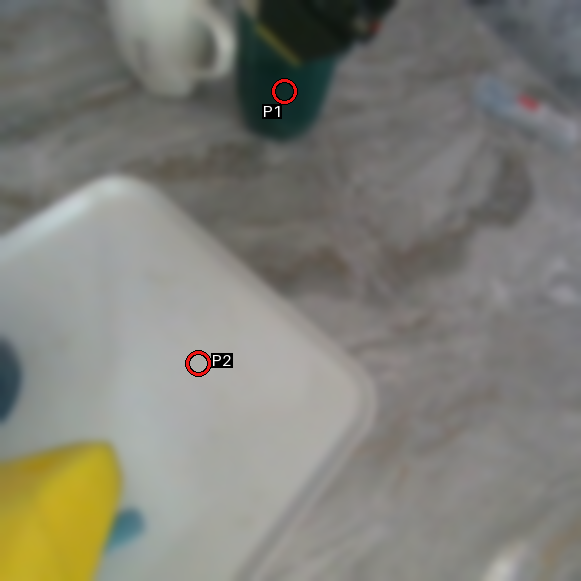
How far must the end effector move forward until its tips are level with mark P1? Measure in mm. ~322 millimeters
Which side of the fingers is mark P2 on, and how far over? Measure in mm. 107 millimeters left
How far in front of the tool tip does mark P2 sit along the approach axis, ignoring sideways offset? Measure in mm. ~201 millimeters
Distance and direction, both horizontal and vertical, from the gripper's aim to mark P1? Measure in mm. 55 millimeters left, then 54 millimeters up
